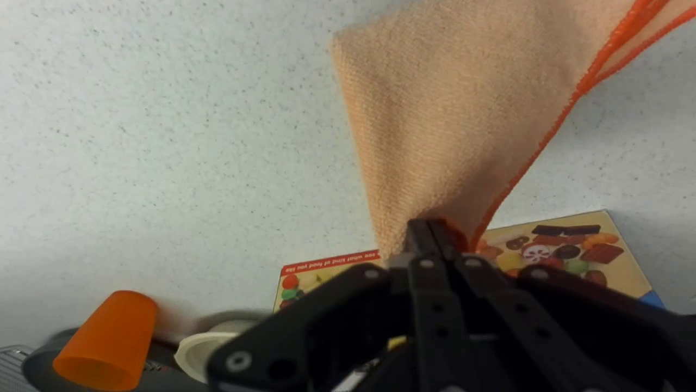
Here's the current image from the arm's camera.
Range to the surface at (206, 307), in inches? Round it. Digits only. 17
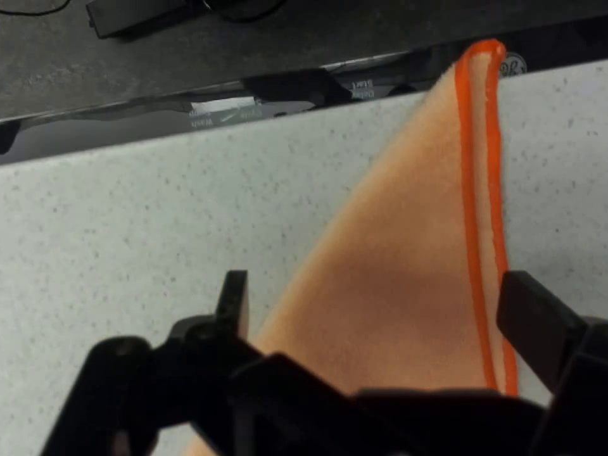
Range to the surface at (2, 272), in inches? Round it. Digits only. 9
